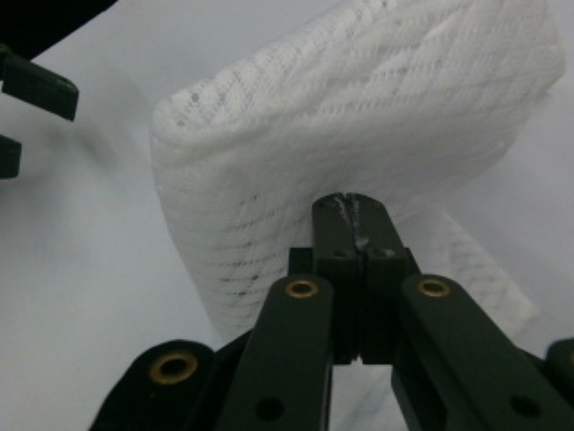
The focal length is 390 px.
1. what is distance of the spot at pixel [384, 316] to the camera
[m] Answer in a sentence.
I'd estimate 0.077 m.
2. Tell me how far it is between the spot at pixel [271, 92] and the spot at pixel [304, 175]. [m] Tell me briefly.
Best guess: 0.024 m.
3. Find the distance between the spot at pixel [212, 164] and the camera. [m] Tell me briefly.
0.097 m, roughly.
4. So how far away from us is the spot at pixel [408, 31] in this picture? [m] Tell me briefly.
Estimated at 0.096 m.
